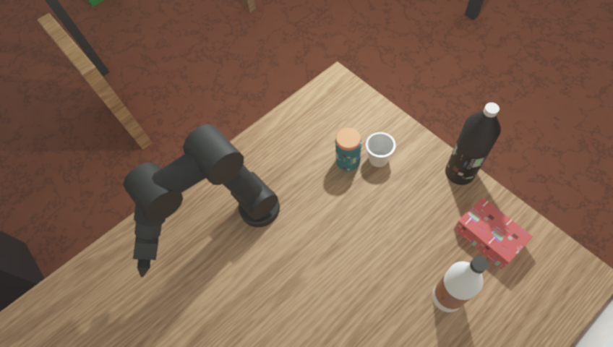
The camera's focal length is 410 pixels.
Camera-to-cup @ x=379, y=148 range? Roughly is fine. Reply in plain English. I'd say 50 inches.
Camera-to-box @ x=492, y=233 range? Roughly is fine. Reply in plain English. I'd say 42 inches.
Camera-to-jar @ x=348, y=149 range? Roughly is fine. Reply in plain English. I'd say 46 inches.
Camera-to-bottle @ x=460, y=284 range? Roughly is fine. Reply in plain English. I'd say 35 inches.
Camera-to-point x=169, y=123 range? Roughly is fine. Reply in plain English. I'd say 86 inches.
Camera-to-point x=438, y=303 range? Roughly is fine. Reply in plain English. I'd say 41 inches.
